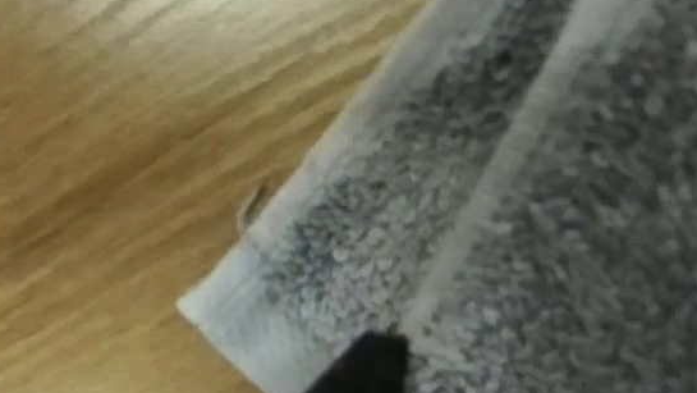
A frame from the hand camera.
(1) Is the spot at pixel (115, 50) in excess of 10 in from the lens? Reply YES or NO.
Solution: NO
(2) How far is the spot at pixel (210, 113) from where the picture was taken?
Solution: 0.163 m
